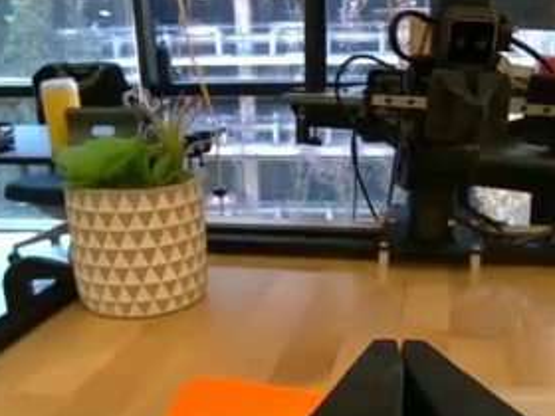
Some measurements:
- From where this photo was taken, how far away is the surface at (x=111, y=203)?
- Maybe 0.61 m.
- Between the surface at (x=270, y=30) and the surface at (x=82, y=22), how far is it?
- Looks like 0.94 m.
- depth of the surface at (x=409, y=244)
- 0.75 m.
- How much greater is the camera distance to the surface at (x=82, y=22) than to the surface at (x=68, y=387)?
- Something like 2.75 m.
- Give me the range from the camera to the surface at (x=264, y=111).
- Estimated at 3.10 m.
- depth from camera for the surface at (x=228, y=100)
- Roughly 3.14 m.
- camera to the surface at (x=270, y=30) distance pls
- It's about 3.01 m away.
